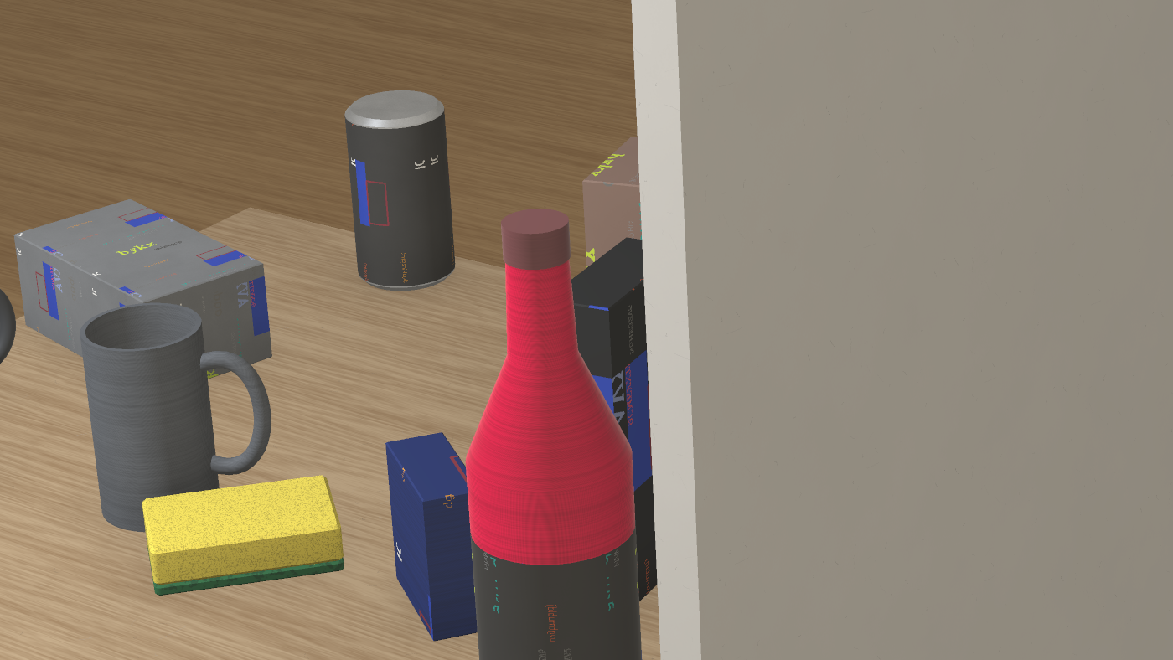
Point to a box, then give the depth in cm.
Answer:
(432,533), 161.9 cm

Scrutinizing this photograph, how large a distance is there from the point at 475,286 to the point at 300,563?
0.41m

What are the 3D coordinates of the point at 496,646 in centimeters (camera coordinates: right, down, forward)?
(-4.1, 14.5, 142.7)

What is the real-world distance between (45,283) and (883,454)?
84.6cm

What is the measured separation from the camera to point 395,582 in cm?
170.7

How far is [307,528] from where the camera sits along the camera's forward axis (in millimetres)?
1710

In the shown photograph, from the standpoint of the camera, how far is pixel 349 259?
7.033 feet

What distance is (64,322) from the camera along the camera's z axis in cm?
201.6

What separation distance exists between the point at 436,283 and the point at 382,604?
447mm

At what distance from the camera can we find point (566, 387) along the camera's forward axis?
1.38 meters

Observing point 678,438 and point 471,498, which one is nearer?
point 678,438

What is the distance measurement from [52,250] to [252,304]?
14.1cm

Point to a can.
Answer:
(400, 189)

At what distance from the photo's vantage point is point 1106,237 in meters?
1.46

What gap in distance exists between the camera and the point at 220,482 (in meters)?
1.83

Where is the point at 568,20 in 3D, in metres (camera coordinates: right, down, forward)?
(-0.027, -0.472, 4.741)

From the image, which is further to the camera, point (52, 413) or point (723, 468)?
point (52, 413)

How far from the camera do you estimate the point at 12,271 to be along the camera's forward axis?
3.91 metres

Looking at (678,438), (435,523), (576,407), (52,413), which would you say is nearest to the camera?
(678,438)
